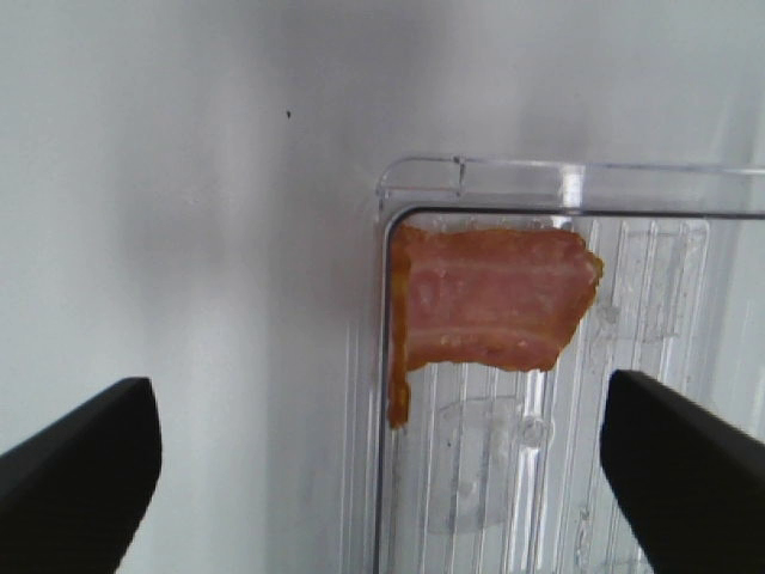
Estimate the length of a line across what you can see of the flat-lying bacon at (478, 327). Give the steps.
Physical size ≈ 6.4 cm
Opposite edges: (392, 326), (575, 329)
Apparent size = √((575 - 392)² + (329 - 326)²) = 183 px
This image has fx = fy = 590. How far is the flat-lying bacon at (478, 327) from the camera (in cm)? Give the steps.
Depth = focal length × physical size / apparent size = 590 × 6.4 / 183 = 20.6 cm
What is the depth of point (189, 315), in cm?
18.7
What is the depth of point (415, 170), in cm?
19.1
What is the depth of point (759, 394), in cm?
23.3
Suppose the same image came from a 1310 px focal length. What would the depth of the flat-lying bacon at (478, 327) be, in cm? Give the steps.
Depth = focal length × physical size / apparent size = 1310 × 6.4 / 183 = 45.8 cm
